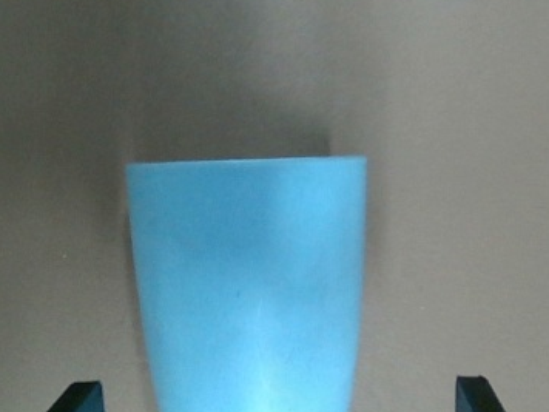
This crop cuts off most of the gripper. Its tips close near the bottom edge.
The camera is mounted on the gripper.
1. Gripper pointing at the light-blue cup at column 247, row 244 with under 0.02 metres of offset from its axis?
No.
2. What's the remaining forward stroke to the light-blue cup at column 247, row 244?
0.8 centimetres.
